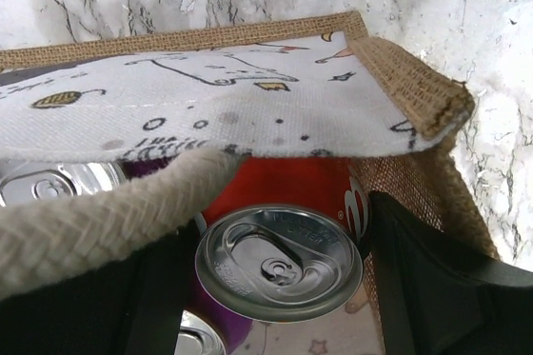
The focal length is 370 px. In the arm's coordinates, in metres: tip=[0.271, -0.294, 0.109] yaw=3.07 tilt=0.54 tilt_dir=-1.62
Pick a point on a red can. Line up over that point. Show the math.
Red can: pixel (279, 258)
Going straight down, the gripper lands at: (285, 199)
Gap right in the image ≈ -0.001 m
Gap up in the image ≈ -0.002 m
Image right, in the arm's axes = (cos(yaw), sin(yaw)) = (cos(3.07), sin(3.07)) = (-0.997, 0.072)
Image up, in the arm's axes = (-sin(yaw), cos(yaw)) = (-0.072, -0.997)
Move = gap right × image right + gap up × image up = -0.001 × (-0.997, 0.072) + (-0.002) × (-0.072, -0.997) = (0.001, 0.002) m
Goal = tip + move = (0.271, -0.294) + (0.001, 0.002) = (0.272, -0.292) m
Length of the move = √(0.001² + 0.002²) = 0.002 m
Lined up already (within 0.02 m)? 0.002 < 0.02, so yes
